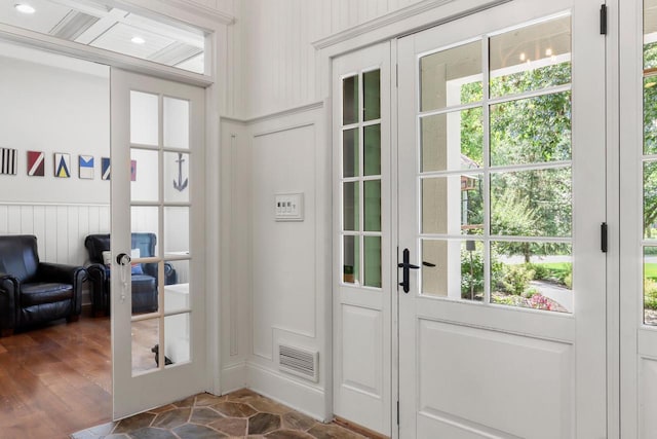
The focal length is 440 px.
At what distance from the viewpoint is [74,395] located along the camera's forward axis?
3115mm

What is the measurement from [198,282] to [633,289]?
2582mm

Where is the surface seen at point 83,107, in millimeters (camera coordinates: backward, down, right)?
(-6156, -1570, -3434)

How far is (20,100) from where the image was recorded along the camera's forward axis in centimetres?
562

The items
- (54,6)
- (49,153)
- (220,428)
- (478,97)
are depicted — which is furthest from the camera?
(49,153)

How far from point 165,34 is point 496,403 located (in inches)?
181

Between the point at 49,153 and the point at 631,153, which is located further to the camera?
the point at 49,153

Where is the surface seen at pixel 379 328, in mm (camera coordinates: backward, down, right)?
(-2545, 631, 295)

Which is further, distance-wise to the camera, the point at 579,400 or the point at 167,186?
the point at 167,186

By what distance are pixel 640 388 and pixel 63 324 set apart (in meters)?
5.64

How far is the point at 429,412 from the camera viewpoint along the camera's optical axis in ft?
7.65

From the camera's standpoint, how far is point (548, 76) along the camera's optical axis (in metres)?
1.95

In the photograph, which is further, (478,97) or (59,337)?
(59,337)

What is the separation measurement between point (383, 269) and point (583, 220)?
107 cm

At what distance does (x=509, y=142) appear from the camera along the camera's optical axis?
6.77ft

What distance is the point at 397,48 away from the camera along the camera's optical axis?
96.4 inches

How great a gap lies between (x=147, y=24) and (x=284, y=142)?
96.9 inches

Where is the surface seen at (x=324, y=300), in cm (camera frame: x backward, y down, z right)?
(-277, 51, -2)

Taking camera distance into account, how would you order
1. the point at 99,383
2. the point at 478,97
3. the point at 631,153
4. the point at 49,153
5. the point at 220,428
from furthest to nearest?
the point at 49,153
the point at 99,383
the point at 220,428
the point at 478,97
the point at 631,153

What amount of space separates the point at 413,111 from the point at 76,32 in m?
4.22

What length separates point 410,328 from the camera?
2402 mm

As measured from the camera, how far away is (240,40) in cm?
332

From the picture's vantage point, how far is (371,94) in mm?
2615
